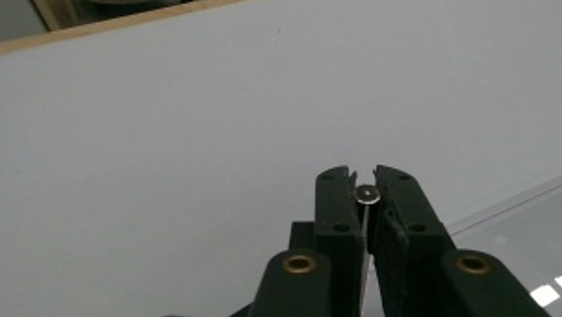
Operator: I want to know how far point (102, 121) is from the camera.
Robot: 0.23 m
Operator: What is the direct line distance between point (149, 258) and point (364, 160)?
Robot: 0.10 m
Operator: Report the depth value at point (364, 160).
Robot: 0.19 m
